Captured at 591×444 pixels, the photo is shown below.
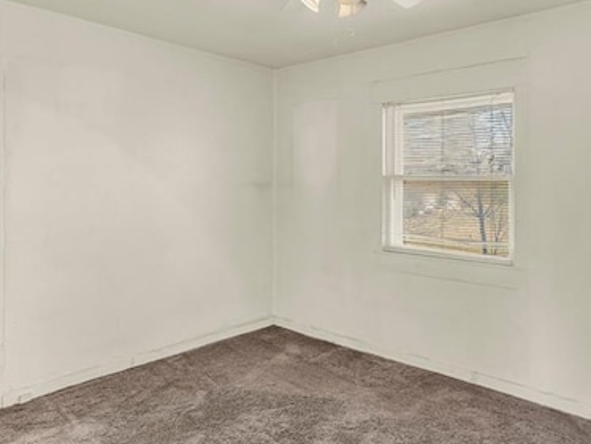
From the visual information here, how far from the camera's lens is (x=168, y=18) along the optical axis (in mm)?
3241

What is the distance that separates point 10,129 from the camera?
3181 millimetres

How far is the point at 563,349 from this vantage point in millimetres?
2831

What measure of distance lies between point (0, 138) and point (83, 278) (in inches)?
41.4

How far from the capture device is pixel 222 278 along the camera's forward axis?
4425 millimetres

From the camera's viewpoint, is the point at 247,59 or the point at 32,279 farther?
the point at 247,59

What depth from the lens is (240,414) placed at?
9.97 ft

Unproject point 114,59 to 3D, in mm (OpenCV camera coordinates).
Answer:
(-1293, -1192, 3585)

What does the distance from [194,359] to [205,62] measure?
2.44 meters

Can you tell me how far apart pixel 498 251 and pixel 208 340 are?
255 cm

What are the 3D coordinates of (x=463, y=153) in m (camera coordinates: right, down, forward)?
(1.23, -0.50, 3.33)

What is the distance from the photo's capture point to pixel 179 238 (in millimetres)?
4105

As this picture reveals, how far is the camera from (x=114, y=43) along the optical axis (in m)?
3.57

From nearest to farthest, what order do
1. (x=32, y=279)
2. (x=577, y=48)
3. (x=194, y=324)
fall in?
(x=577, y=48) → (x=32, y=279) → (x=194, y=324)

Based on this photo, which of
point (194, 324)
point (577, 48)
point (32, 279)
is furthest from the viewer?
point (194, 324)

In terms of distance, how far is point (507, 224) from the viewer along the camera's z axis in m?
3.12

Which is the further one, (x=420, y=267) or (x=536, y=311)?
(x=420, y=267)

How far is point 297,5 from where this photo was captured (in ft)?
8.79

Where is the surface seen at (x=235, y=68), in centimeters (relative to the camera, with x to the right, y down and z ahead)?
(-53, -139, 433)

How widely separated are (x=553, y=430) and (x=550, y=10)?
2.51 meters

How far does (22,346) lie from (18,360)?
85mm

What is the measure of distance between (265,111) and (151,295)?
76.2 inches

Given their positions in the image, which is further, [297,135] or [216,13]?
[297,135]
